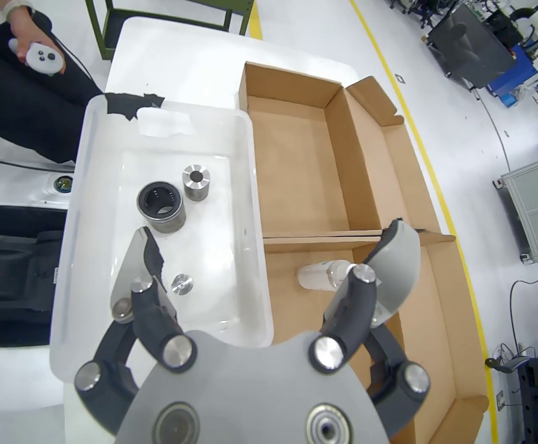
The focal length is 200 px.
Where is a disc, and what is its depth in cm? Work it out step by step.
Pixel: (180, 283)
Opposite edges: (171, 284), (193, 284)
Apparent span = 193 - 171 = 22 px
Physical span ≈ 2.5 cm
Distance = focal length * physical span / apparent span = 200 * 2.5 / 22 = 22.7 cm
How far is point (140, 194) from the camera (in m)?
0.235
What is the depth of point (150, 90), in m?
0.356
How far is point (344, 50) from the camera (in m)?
1.663
